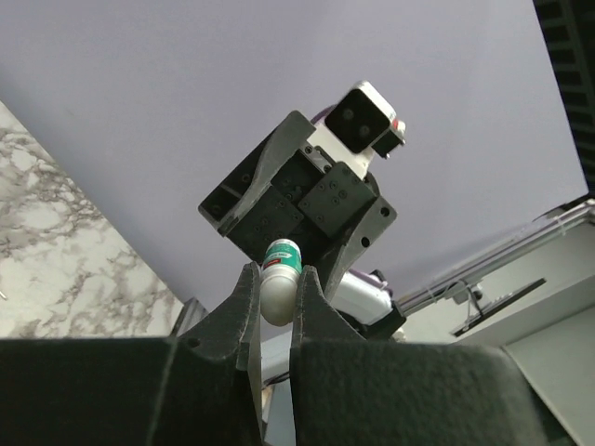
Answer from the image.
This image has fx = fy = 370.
Query: Is the surface at (471, 226) nearer the camera than the surface at (227, 210), or is it the reverse?
Result: surface at (227, 210)
Query: Is the surface at (280, 215) nearer the camera than the surface at (187, 282), or is it the reverse?
Result: surface at (280, 215)
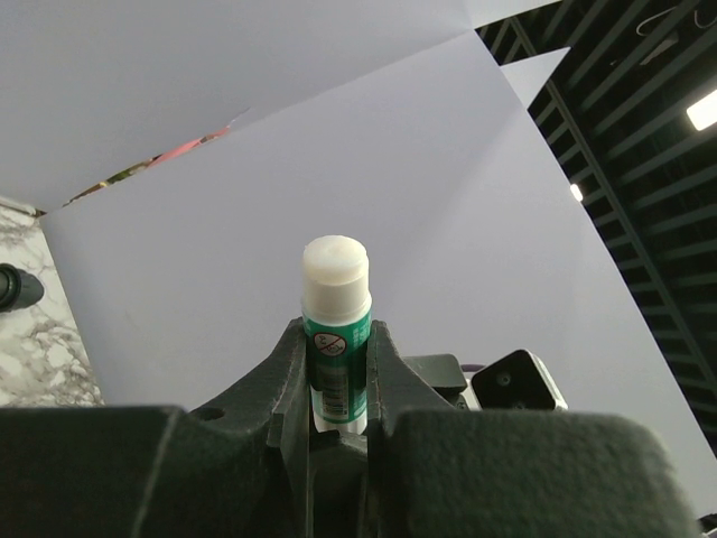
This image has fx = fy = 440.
Query: Is the surface at (93, 133) nearer the camera than the surface at (348, 401), or is it the reverse?
Result: surface at (348, 401)
Query: Is the surface at (678, 124) nearer the camera than the surface at (695, 309), or is it the reverse?
Result: surface at (678, 124)
